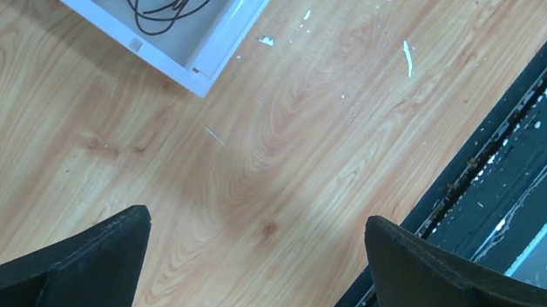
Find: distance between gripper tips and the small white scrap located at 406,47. 28.0 cm.
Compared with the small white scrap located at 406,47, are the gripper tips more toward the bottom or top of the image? Bottom.
